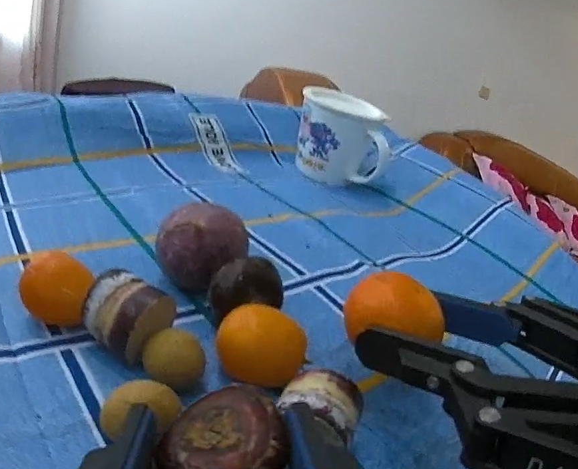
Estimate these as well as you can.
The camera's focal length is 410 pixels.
Locate a big purple fruit with one point. Answer: (202, 245)
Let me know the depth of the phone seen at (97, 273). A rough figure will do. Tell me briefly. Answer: I can't find the phone in this picture.
Where in the image do you see a dark brown round fruit, and how far from the camera (in centimeters)? Answer: (222, 456), 9 centimetres
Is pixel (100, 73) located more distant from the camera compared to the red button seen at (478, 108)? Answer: I don't see any red button in this image.
Along the viewing direction, how far away is pixel (495, 167)? A rough figure will do. Tell me briefly. Answer: 231 centimetres from the camera.
I want to know how far pixel (45, 169) is from the camera. A rough figure will do. Tell me briefly. Answer: Roughly 32 centimetres.
